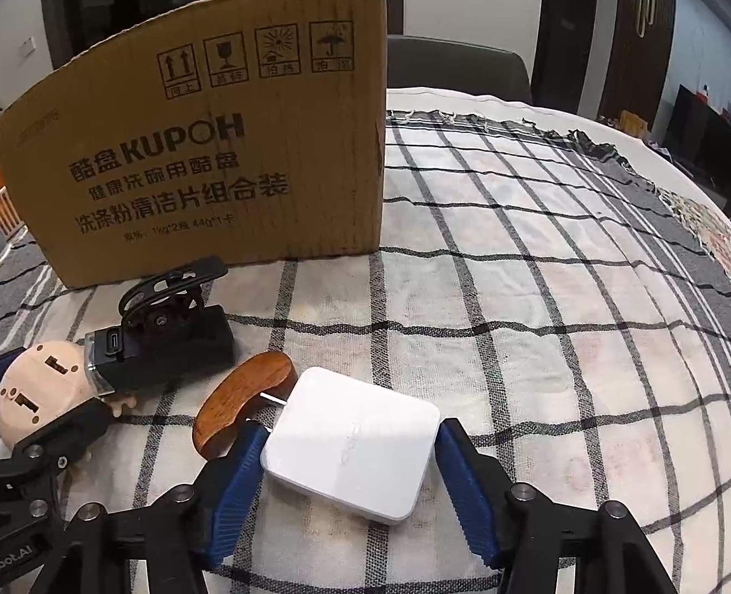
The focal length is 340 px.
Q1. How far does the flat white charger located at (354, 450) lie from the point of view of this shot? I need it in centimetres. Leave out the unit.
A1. 10.1

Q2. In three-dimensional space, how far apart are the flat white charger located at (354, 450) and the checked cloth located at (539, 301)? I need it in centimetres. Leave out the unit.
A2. 13.8

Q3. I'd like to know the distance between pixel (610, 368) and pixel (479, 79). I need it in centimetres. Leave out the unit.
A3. 65.9

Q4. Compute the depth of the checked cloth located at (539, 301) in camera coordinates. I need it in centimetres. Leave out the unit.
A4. 17.8

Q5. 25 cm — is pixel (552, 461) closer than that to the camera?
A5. yes

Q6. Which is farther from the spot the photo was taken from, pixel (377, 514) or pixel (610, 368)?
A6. pixel (610, 368)

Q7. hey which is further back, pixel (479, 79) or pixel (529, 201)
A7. pixel (479, 79)

